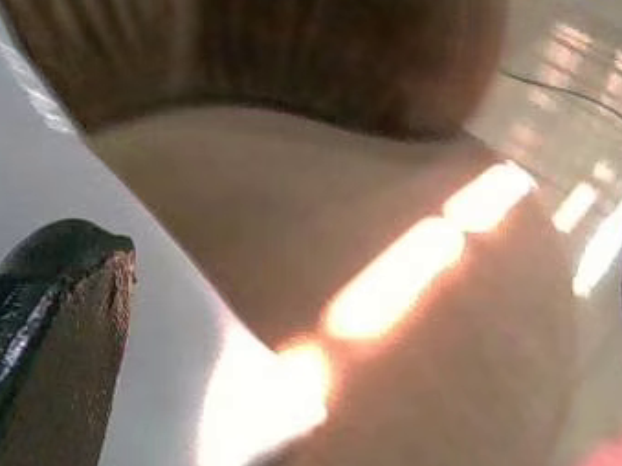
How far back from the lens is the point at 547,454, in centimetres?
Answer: Measured from the camera, the point at 547,454 is 56.4 centimetres away.
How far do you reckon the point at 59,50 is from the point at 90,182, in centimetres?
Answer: Going straight from the point at 59,50 to the point at 90,182 covers 30.1 centimetres.
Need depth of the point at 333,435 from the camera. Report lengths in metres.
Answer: The point at 333,435 sits 0.491 metres from the camera.
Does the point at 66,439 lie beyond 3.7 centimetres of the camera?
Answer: Yes
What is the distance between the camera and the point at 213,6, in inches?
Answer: Along the camera's viewing axis, the point at 213,6 is 28.7 inches out.
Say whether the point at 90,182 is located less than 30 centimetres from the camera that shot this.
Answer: No
